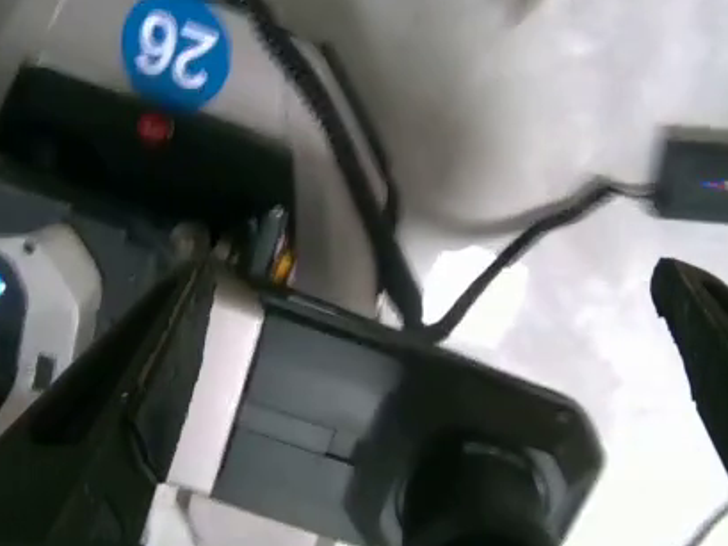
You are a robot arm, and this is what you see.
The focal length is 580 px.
Need depth of the point at (164, 100) from the camera. (Unit: centimeters)
Answer: 54.4cm
Need depth of the point at (24, 118) from the camera. (Unit: centimeters)
Answer: 56.4cm
Need depth of the point at (707, 194) from the camera. (Unit: centimeters)
Answer: 69.7cm
Need depth of the point at (155, 141) from the camera. (Unit: centimeters)
Answer: 55.6cm
Need depth of the point at (641, 111) from the camera. (Unit: centimeters)
Answer: 73.5cm
Need depth of the point at (490, 104) from the camera. (Unit: centimeters)
Answer: 76.5cm
How far is the point at (24, 118) away from the point at (490, 104), in centimeters?
Answer: 52.5cm
From where this photo was taken, how far away is the point at (349, 153), in centimeters?
Answer: 54.5cm
